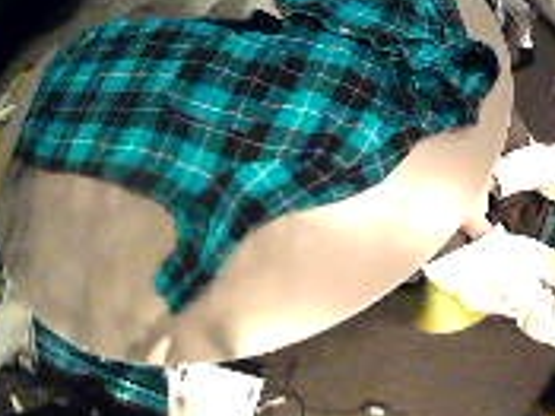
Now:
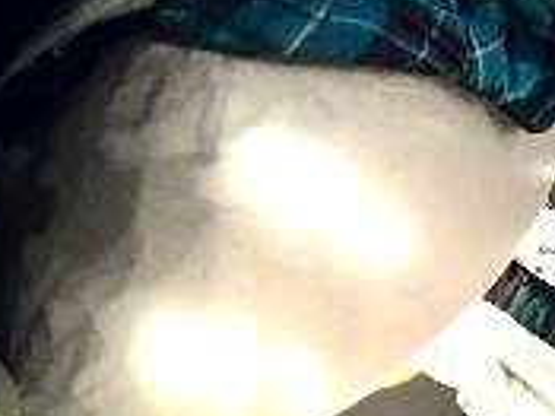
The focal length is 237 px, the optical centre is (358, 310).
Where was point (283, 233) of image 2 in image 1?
[357, 215]
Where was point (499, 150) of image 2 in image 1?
[445, 143]
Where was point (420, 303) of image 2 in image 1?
[423, 231]
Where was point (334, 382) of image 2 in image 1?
[391, 272]
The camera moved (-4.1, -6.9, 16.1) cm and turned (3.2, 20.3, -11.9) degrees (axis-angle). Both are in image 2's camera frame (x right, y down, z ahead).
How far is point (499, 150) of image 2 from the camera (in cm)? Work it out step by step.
Same point in image 1: (445, 143)
Lens distortion: too large to triangulate
Depth by eye ≈ 12.5 cm
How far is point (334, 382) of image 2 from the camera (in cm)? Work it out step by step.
Same point in image 1: (391, 272)
Lens distortion: small
Corrected for the turn = (391, 272) rotated by (-3.2, -20.3, 11.9) degrees = (313, 284)
Disparity in y = 284 - 382 = -98 px
Pixels from centre = 284 - 310 = -26 px
Depth = (focal length × move down - pixels from centre × move ahead) / disparity = (237 × (-6.9) - (-26) × 16.1) / (-98) = (-1635.3 - (-418.6)) / (-98) = -1216.7 / (-98) = 12.4 cm
